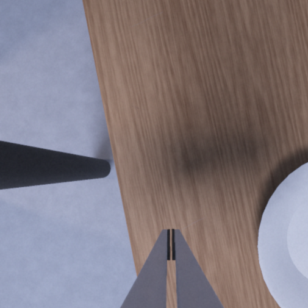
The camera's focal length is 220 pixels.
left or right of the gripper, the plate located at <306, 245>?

Right, I think.

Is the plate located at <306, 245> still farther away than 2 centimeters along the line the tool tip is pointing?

yes

